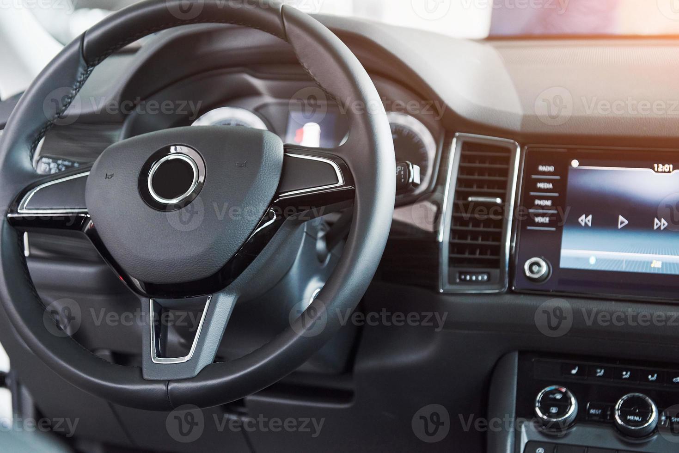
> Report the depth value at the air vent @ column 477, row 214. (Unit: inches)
40.3
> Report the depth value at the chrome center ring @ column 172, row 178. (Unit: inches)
34.0
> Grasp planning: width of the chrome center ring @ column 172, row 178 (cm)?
6.5
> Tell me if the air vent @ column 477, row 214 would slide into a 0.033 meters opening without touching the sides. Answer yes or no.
No
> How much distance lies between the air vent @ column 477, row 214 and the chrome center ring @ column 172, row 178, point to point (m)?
0.340
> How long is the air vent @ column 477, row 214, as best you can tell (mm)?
164
